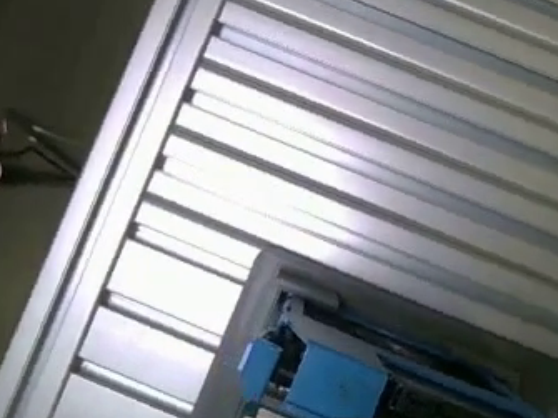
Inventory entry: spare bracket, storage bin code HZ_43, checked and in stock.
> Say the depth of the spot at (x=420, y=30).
35.3 centimetres
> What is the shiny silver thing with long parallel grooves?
A slotted metal plate or table.
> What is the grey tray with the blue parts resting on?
It is on the slotted silver metal surface.
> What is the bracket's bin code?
The spare bracket's storage bin code is HZ_43.
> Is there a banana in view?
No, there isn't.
